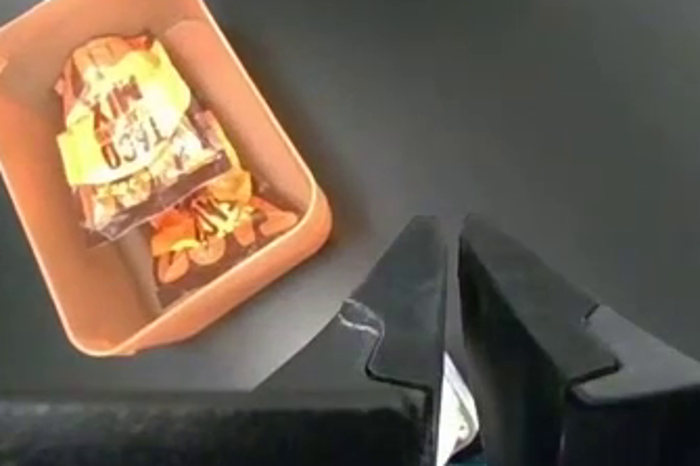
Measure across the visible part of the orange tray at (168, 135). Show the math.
Physical size ≈ 13.4 cm
Edge pixels: (23, 225), (252, 83)
Apparent size = √((252 - 23)² + (225 - 83)²) = 269 px
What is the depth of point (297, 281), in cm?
35.3
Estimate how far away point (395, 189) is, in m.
0.36
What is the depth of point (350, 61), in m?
0.39
